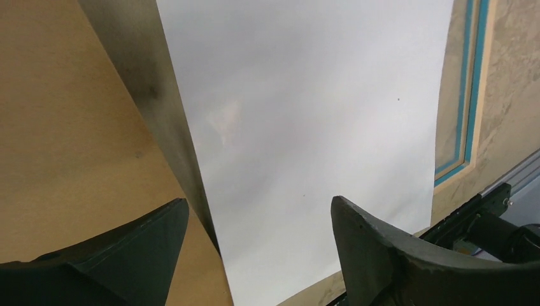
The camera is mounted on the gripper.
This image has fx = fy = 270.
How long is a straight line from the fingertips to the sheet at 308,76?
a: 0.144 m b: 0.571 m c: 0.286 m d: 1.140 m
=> a: 0.144 m
